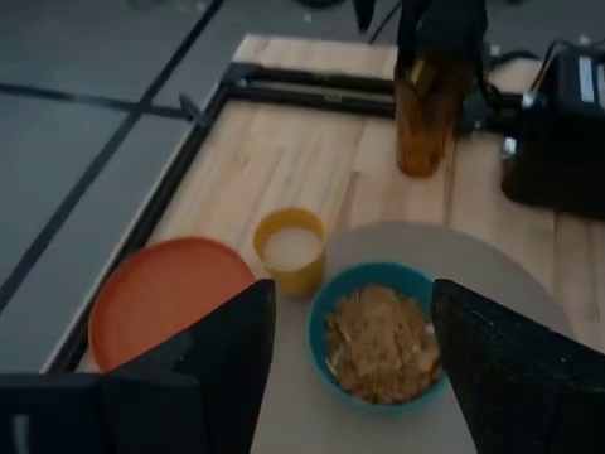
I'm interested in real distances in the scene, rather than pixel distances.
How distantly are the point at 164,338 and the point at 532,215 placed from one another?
492mm

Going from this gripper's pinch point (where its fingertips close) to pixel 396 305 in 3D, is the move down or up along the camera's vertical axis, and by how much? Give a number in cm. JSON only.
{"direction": "down", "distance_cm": 6.4}

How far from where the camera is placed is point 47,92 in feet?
7.597

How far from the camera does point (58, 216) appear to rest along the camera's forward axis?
1.796 meters

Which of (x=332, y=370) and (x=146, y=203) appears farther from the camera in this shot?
(x=146, y=203)

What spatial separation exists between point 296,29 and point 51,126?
1427 millimetres

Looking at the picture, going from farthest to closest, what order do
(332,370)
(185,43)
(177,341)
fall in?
1. (185,43)
2. (332,370)
3. (177,341)

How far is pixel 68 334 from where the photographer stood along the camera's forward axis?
1.640 ft

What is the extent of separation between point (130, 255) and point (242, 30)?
2.252 m

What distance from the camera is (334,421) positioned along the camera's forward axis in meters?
0.421

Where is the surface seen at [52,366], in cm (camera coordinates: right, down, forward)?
(-28.6, 16.0, 47.8)

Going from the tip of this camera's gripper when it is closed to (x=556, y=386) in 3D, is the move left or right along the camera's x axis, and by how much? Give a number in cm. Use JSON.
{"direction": "right", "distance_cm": 2.1}

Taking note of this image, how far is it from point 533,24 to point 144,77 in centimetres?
211.3

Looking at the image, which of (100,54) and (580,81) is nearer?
(580,81)

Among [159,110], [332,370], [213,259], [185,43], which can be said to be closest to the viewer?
[332,370]

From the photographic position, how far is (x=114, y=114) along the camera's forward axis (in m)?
2.149

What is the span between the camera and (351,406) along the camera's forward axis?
42.6 centimetres

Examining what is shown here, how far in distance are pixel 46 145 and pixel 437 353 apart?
7.337 feet

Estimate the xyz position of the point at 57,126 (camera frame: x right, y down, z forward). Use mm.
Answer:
(-1247, -511, 2138)

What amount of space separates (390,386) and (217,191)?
0.373 metres

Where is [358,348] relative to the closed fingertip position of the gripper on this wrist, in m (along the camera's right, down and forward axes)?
(0.041, 0.104, 0.303)

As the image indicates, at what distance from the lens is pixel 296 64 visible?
0.748m

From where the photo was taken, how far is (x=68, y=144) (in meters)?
2.053

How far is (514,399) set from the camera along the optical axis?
6.8 cm

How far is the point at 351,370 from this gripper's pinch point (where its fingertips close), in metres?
0.325

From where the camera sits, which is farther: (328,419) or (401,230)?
(401,230)

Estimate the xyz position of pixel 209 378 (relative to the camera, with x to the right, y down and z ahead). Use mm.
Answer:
(-14, 22, 61)
